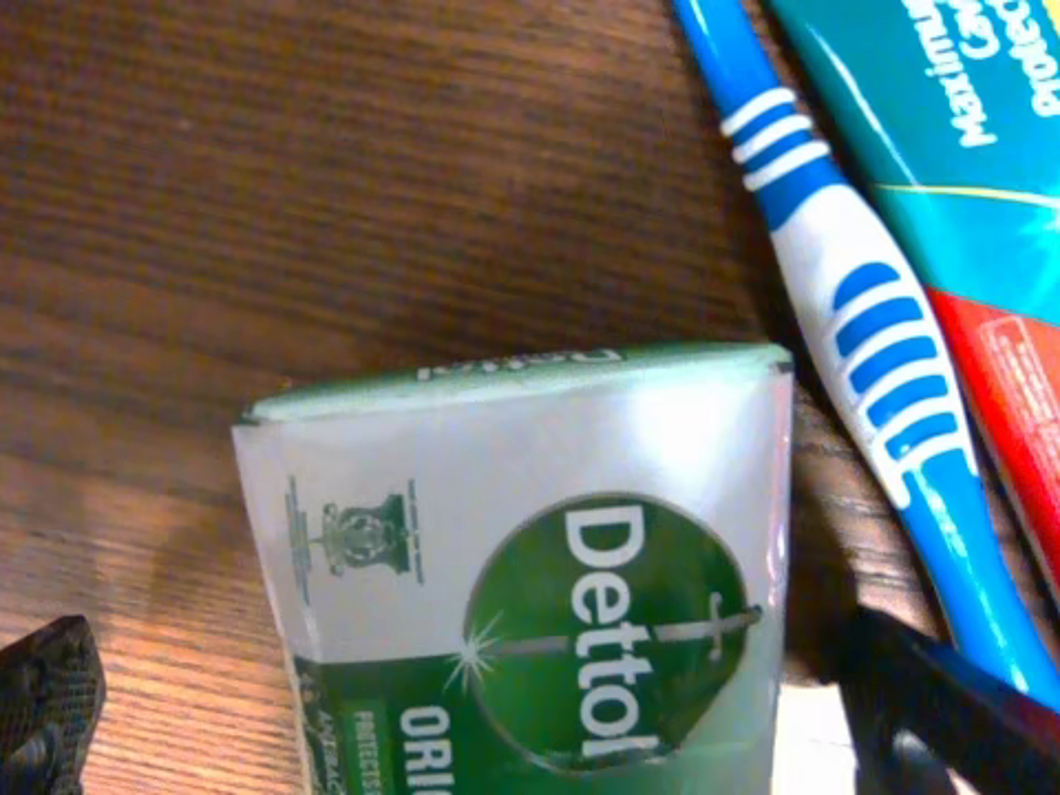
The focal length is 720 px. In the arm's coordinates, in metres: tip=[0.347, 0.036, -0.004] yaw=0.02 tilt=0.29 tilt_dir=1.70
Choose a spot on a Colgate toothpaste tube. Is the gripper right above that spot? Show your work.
Colgate toothpaste tube: pixel (988, 91)
Spot straight below the gripper: (442, 658)
Offset right in the image ≈ 0.059 m
Offset up in the image ≈ 0.070 m
Image right, in the arm's axes = (cos(yaw), sin(yaw)) = (cos(0.02), sin(0.02)) = (1.000, 0.020)
Image up, in the arm's axes = (-sin(yaw), cos(yaw)) = (-0.020, 1.000)
Move = offset right × image right + offset up × image up = 0.059 × (1.000, 0.020) + 0.070 × (-0.020, 1.000) = (0.058, 0.071) m
New position = tip + move = (0.347, 0.036) + (0.058, 0.071) = (0.405, 0.107) m
Length of the move = √(0.058² + 0.071²) = 0.092 m
Lined up (within 0.02 m)? 0.092 ≥ 0.02, so no
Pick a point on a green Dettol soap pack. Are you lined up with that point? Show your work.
Green Dettol soap pack: pixel (522, 517)
Spot straight below the gripper: (442, 658)
Offset right in the image ≈ 0.009 m
Offset up in the image ≈ 0.027 m
Image right, in the arm's axes = (cos(yaw), sin(yaw)) = (cos(0.02), sin(0.02)) = (1.000, 0.020)
Image up, in the arm's axes = (-sin(yaw), cos(yaw)) = (-0.020, 1.000)
Move = offset right × image right + offset up × image up = 0.009 × (1.000, 0.020) + 0.027 × (-0.020, 1.000) = (0.008, 0.027) m
New position = tip + move = (0.347, 0.036) + (0.008, 0.027) = (0.355, 0.063) m
Length of the move = √(0.008² + 0.027²) = 0.028 m
Lined up (within 0.02 m)? 0.028 ≥ 0.02, so no
